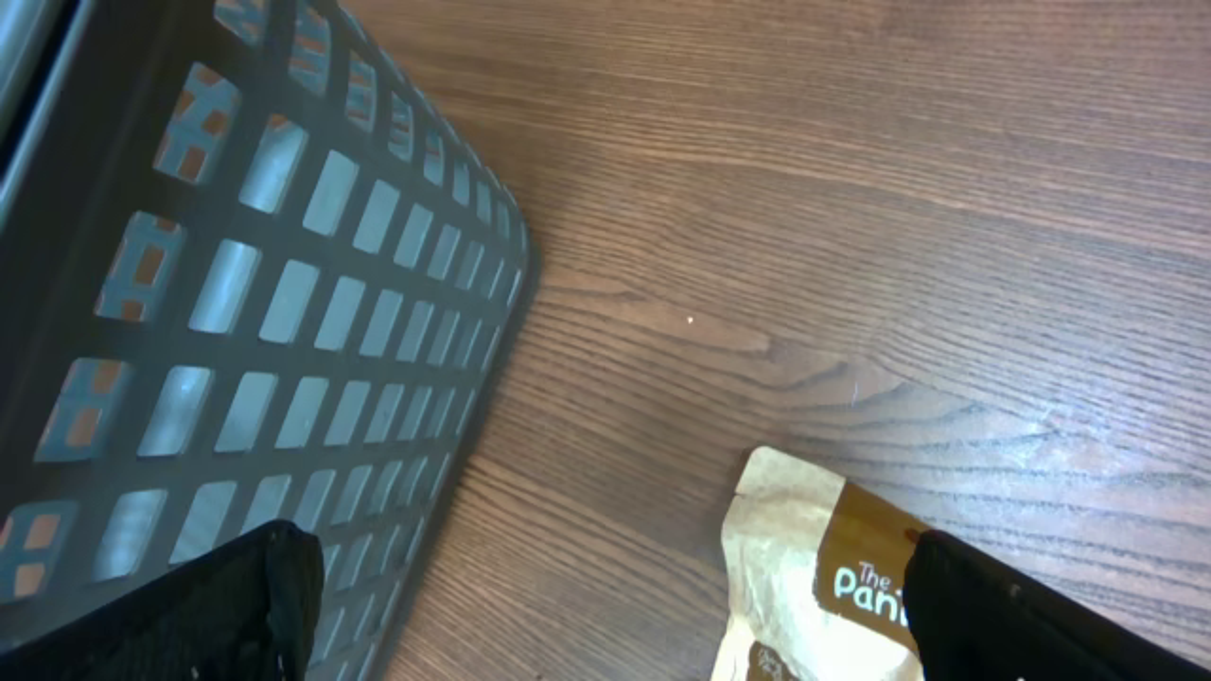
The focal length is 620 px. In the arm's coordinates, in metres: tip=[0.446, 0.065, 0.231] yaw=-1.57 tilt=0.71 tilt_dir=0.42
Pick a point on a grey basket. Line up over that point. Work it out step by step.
Grey basket: at (228, 284)
Where the gripper would land: (745, 489)
Error right in the picture ≈ -0.116 m
Error up in the picture ≈ 0.059 m
Picture right, in the arm's axes = (cos(yaw), sin(yaw)) = (cos(-1.57), sin(-1.57)) = (0.001, -1.000)
Picture up, in the arm's axes = (-sin(yaw), cos(yaw)) = (1.000, 0.001)
Move = error right × picture right + error up × picture up = -0.116 × (0.001, -1.000) + 0.059 × (1.000, 0.001) = (0.059, 0.116) m
Goal = tip + move = (0.446, 0.065) + (0.059, 0.116) = (0.505, 0.181) m
Distance to move = √(0.059² + 0.116²) = 0.130 m
Lined up before the move (within 0.02 m)? 0.130 ≥ 0.02, so no
